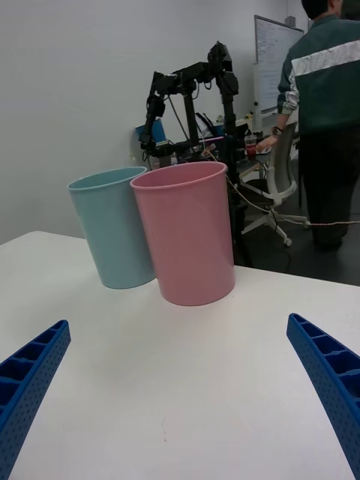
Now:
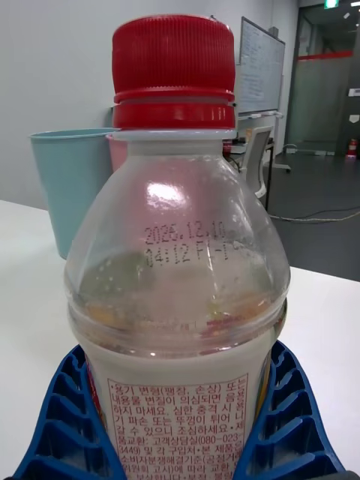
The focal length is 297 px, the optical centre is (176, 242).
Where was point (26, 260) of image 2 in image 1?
[75, 290]
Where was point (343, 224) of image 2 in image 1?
out of view
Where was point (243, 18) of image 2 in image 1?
[256, 16]
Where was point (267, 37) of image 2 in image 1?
[283, 29]
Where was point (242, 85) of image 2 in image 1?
[262, 82]
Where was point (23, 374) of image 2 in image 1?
[84, 393]
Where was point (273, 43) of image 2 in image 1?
[290, 34]
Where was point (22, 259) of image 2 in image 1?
[72, 289]
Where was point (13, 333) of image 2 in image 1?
[72, 358]
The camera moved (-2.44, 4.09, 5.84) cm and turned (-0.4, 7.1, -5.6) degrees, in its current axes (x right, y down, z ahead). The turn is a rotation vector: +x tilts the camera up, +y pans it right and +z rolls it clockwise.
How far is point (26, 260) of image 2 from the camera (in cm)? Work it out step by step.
Match in image 1: (75, 290)
Lens distortion: small
Without the rotation = (75, 290) rotated by (0.4, -7.1, 5.6) degrees = (28, 278)
Shift in y = 278 − 260 = 18 px
Pixels from centre = 278 − 242 = 36 px
Depth = (focal length × move down − pixels from centre × move ahead) ÷ shift = (297 × 4.09 − 36 × 5.84) ÷ 18 = (1214.73 − 210.24) ÷ 18 = 1004.49 ÷ 18 = 55.8 cm
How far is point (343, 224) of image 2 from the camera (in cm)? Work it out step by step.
Match in image 1: out of view, so can't triangulate
Depth by eye ≈ 272.9 cm
